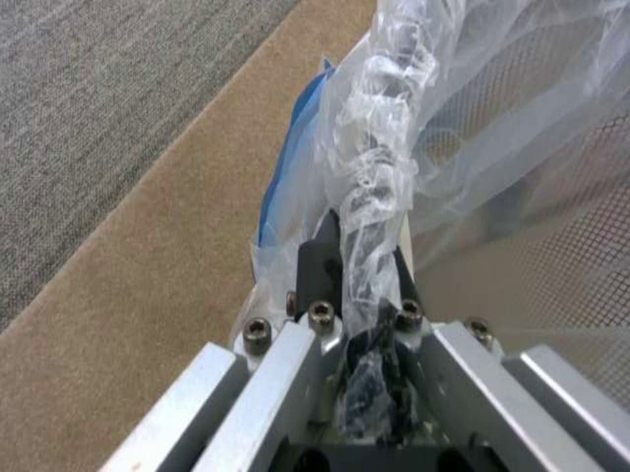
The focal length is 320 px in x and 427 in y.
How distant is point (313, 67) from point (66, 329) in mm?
446

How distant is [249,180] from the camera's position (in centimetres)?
45.3

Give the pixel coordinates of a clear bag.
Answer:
(387, 131)

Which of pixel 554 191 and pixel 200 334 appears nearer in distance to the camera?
pixel 554 191

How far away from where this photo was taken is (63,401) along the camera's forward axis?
0.329 meters

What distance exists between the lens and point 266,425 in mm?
64

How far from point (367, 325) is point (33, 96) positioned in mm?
548

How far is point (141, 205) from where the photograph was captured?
411 millimetres

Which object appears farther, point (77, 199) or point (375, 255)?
point (77, 199)

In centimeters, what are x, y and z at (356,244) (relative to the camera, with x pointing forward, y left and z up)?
(10.4, -1.3, -0.1)

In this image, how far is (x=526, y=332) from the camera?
224 mm

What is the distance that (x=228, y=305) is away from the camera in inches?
15.47

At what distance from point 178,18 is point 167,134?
0.574ft

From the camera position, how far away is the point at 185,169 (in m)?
0.438

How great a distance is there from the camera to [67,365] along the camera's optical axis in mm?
340

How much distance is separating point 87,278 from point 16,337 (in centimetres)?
7.7

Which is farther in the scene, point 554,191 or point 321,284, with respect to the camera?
point 554,191

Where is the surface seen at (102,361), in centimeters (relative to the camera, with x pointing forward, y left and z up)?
(34.8, 23.6, -10.2)
